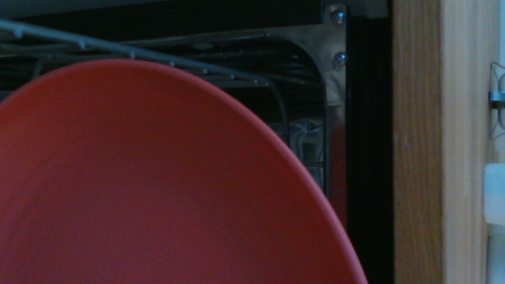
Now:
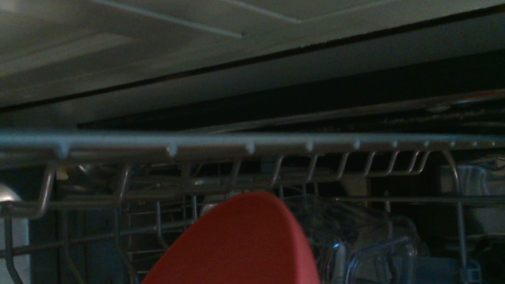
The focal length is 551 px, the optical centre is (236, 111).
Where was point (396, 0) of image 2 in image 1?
out of view
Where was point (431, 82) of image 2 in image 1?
[194, 19]
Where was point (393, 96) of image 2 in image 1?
[161, 30]
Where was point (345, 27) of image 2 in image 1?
out of view
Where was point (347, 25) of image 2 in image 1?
out of view
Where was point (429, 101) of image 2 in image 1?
[193, 38]
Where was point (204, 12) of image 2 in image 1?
out of view
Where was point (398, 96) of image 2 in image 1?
[166, 30]
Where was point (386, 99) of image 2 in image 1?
[156, 33]
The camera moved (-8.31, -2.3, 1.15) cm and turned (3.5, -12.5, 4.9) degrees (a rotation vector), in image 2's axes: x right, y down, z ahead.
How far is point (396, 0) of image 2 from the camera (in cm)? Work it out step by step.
Match in image 1: out of view, so can't triangulate
Depth by eye: about 30.4 cm
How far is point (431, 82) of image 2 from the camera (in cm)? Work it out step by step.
Match in image 1: (194, 19)
Lens distortion: small
Corrected for the turn = (194, 19) rotated by (-3.5, 12.5, -4.9) degrees = (308, 52)
Parallax in x = 308 - 431 = -123 px
Pixels from centre = 308 - 236 = 72 px
Depth = (focal length * move right - pixels from centre * move ahead) / parallax = (551 * (-8.31) - 72 * 1.15) / (-123) = (-4578.81 - 82.8) / (-123) = -4661.61 / (-123) = 37.9 cm
